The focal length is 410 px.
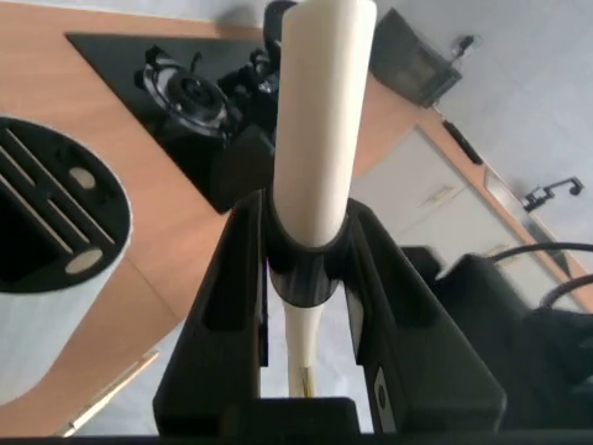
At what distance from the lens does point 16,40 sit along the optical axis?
58.4 cm

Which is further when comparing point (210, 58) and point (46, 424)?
point (210, 58)

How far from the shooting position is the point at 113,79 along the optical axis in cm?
67.2

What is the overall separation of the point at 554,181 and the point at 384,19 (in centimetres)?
122.4

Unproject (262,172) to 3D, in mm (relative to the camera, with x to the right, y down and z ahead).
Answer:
(-70, -101, 809)

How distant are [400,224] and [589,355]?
1932 mm

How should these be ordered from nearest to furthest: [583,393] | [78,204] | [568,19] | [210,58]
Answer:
[583,393], [78,204], [210,58], [568,19]

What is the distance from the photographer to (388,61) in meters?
1.875

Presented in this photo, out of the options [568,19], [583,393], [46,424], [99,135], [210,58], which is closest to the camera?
[583,393]

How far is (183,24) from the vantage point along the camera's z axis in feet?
3.213

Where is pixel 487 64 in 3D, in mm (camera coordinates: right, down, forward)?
(972, -807, 2109)

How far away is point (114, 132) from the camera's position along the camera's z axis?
1.972 ft

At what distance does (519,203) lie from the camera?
215.8 cm

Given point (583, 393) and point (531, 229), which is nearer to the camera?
point (583, 393)

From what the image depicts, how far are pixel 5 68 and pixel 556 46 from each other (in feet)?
7.483

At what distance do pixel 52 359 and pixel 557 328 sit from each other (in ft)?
1.137

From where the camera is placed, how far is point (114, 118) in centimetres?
62.2

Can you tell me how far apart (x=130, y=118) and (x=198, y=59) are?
323 mm

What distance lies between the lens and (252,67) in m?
0.983

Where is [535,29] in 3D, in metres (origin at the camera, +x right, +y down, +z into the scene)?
(1.145, -0.930, 1.992)

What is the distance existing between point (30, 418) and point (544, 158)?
2427 millimetres

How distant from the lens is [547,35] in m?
1.982

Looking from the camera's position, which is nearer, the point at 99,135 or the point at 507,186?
the point at 99,135
